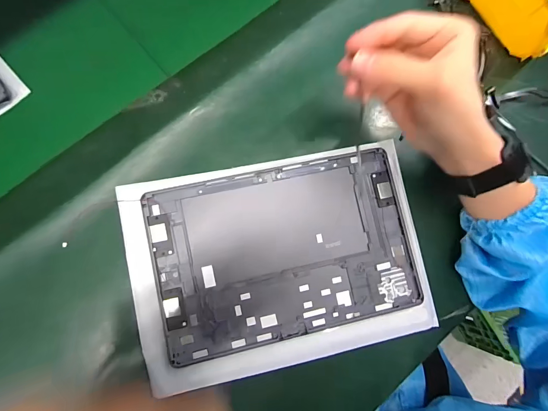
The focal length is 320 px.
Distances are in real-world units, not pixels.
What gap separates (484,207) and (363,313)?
0.152m

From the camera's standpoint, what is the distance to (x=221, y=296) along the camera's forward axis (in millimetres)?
312

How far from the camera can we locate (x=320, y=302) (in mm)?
321

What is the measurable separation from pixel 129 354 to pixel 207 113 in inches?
10.00

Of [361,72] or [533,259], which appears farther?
[533,259]

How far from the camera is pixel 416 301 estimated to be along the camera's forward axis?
0.324 metres

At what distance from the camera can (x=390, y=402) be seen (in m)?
0.388

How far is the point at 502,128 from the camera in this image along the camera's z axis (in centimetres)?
37.0

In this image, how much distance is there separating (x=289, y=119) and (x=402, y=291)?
0.215 m

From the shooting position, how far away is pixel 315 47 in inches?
13.70

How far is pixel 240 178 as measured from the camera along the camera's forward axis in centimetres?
32.3

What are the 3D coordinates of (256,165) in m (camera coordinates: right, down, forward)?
(-0.018, -0.042, 0.330)

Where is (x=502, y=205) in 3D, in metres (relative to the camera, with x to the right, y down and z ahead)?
(0.204, 0.000, 0.284)

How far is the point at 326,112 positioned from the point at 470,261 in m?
0.209

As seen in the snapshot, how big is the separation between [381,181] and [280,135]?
118 mm

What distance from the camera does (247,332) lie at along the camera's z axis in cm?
31.0

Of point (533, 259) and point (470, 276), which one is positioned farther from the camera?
point (470, 276)

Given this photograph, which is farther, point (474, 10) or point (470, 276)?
point (474, 10)

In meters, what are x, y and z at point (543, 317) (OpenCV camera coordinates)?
(0.238, 0.100, 0.283)

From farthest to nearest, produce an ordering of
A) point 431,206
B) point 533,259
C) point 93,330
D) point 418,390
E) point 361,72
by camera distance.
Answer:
point 418,390 > point 431,206 > point 93,330 > point 533,259 > point 361,72

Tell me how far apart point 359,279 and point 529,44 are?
315mm

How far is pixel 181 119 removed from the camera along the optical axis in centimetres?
32.6

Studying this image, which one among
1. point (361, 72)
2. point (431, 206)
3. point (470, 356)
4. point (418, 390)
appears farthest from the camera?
point (470, 356)
